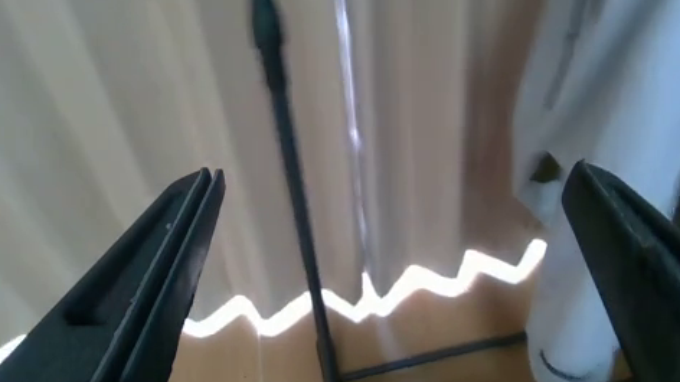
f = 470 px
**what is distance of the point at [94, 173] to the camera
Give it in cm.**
91.5 centimetres

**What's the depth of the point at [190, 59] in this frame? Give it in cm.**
76.0 centimetres

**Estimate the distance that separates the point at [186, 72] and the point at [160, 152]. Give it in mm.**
171 millimetres

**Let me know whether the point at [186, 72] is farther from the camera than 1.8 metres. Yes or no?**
no

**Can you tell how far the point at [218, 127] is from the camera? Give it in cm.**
83.0 centimetres

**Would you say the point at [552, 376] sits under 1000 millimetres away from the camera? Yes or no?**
yes

